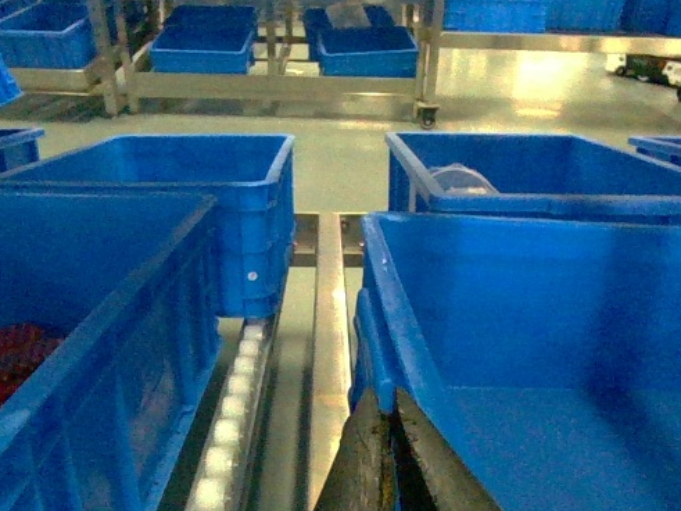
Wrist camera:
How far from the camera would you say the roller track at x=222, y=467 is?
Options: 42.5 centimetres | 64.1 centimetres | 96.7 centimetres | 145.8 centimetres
42.5 centimetres
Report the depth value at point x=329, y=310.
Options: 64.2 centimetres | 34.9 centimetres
64.2 centimetres
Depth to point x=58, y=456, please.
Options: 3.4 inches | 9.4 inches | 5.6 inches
9.4 inches
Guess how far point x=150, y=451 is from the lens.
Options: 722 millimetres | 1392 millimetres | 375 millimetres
375 millimetres
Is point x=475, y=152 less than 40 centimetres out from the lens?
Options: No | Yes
No
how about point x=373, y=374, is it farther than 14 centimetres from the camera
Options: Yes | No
Yes
